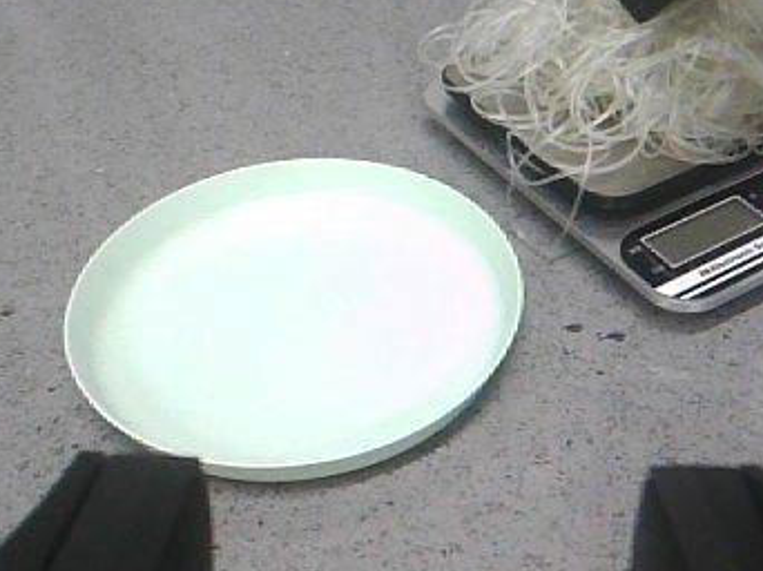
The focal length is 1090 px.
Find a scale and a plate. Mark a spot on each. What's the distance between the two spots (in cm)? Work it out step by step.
Scale: at (692, 237), depth ~ 45.6 cm
Plate: at (286, 322), depth ~ 44.8 cm
Difference across the image ~ 17.2 cm
Depth difference = 45.6 - 44.8 = 0.8 cm
Straight-line distance = sqrt(difference across the image**2 + depth difference**2) = sqrt(17.2**2 + 0.8**2) = 17.2 cm
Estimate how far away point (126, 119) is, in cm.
58.4
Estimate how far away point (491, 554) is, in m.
0.369
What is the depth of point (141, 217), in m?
0.484
